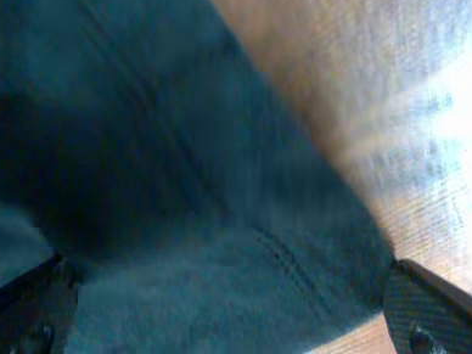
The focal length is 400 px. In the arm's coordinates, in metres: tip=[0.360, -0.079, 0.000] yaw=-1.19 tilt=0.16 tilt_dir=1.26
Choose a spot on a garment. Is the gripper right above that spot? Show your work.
Garment: at (69, 124)
Going straight down, the gripper lands at: (233, 256)
Gap right in the picture ≈ -0.038 m
Gap up in the picture ≈ 0.036 m
Picture right, in the arm's axes = (cos(yaw), sin(yaw)) = (cos(-1.19), sin(-1.19)) = (0.372, -0.928)
Picture up, in the arm's axes = (-sin(yaw), cos(yaw)) = (0.928, 0.372)
Move = gap right · picture right + gap up · picture up = -0.038 · (0.372, -0.928) + 0.036 · (0.928, 0.372) = (0.019, 0.049) m
Goal = tip + move = (0.360, -0.079) + (0.019, 0.049) = (0.379, -0.030) m
Length of the move = √(0.019² + 0.049²) = 0.053 m
Lined up (within 0.02 m)? 0.053 ≥ 0.02, so no
